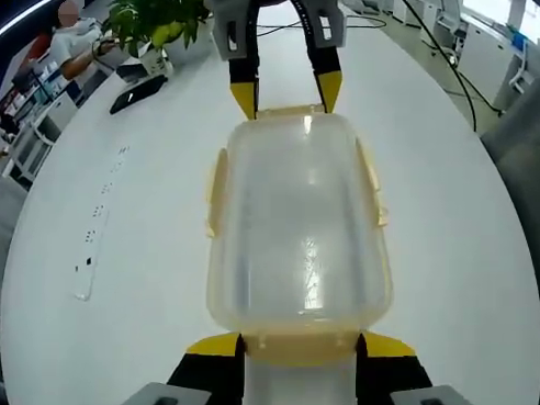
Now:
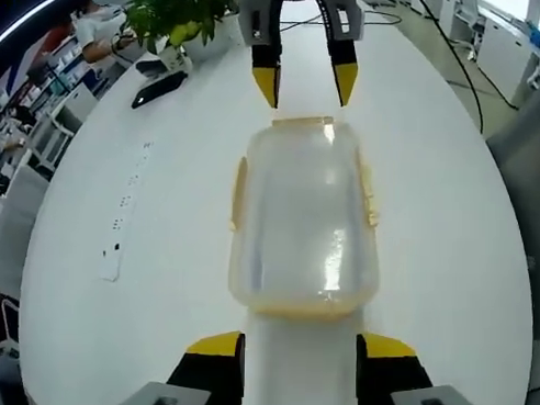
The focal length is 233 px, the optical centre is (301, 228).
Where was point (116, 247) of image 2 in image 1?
[88, 262]
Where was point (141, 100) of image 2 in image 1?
[119, 105]
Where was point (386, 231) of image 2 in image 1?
[386, 233]
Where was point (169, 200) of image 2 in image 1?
[143, 207]
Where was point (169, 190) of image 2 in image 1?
[144, 197]
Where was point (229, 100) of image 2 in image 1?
[210, 101]
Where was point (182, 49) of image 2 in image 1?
[164, 53]
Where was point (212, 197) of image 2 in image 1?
[189, 202]
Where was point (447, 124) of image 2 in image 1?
[439, 121]
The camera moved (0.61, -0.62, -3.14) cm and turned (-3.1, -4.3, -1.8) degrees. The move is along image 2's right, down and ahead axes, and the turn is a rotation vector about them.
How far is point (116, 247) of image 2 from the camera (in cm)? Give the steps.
Match in image 1: (88, 262)
Lens distortion: too large to triangulate
Estimated depth ≈ 27.4 cm
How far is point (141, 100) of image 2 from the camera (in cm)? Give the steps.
Match in image 1: (119, 105)
Lens distortion: too large to triangulate
Estimated depth ≈ 44.5 cm
